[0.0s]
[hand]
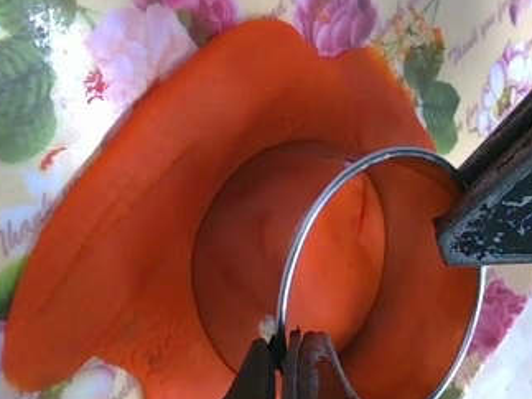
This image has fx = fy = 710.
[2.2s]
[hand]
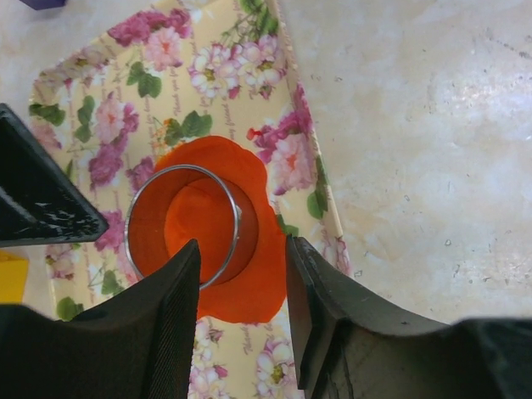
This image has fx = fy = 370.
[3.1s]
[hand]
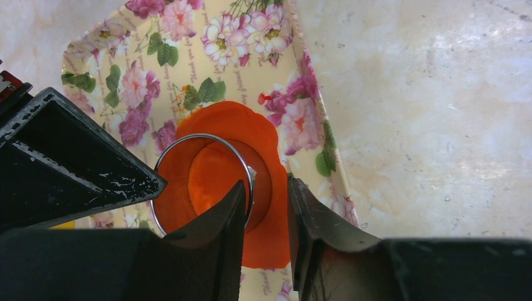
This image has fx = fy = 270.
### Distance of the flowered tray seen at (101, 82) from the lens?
The flowered tray seen at (101, 82) sits about 24.2 cm away.

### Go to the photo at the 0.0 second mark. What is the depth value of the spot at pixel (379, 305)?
The camera is 20.2 cm from the spot at pixel (379, 305).

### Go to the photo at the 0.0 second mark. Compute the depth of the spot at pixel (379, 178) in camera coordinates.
Close to 18.9 cm.

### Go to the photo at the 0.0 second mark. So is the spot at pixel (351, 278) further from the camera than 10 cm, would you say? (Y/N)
Y.

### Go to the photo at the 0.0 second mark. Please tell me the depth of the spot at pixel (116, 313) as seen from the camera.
About 15.5 cm from the camera.

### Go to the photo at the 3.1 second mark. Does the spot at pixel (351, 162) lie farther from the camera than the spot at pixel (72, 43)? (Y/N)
N.

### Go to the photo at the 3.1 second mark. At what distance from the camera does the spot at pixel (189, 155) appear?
It's about 18.2 cm away.

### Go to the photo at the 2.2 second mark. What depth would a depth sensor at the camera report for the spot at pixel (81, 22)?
It's 29.1 cm away.

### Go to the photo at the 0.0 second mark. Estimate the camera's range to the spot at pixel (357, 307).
19.9 cm, roughly.

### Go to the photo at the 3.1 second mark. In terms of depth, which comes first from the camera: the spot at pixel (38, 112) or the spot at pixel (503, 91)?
The closer one is the spot at pixel (38, 112).

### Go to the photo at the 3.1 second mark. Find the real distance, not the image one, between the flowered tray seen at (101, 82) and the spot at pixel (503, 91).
I get 29.1 cm.

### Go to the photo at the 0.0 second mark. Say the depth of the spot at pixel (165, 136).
Maybe 15.5 cm.

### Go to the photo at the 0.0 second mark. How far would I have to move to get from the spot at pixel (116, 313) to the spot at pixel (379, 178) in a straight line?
About 7.8 cm apart.

